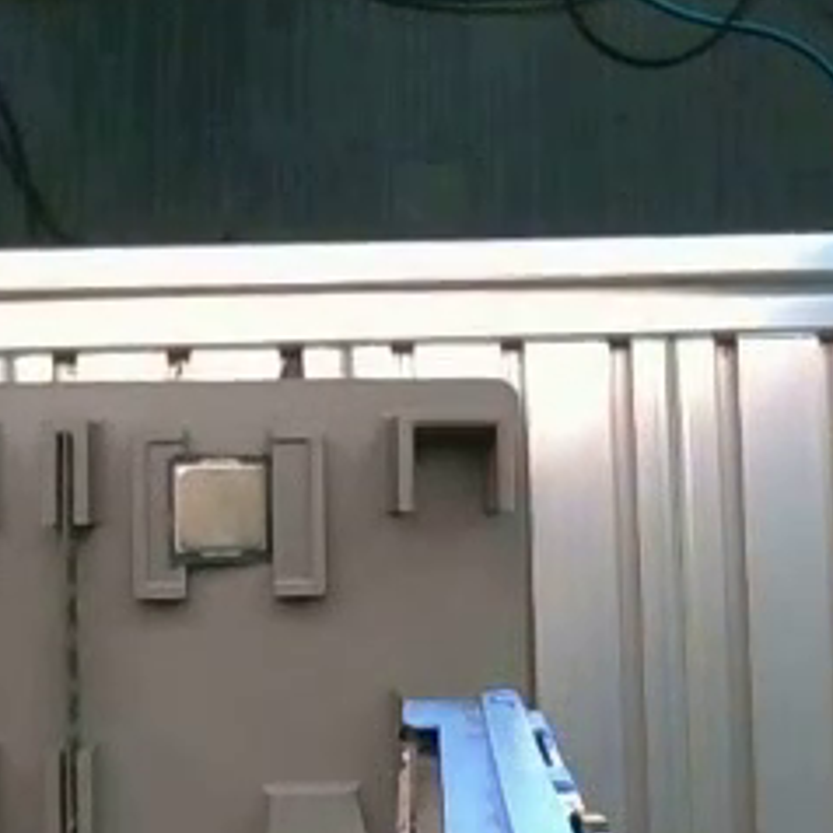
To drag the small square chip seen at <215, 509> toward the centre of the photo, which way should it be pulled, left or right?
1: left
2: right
2

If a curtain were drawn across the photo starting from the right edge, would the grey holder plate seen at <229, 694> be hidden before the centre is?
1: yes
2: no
2

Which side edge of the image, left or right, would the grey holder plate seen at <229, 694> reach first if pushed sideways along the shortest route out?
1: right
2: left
2

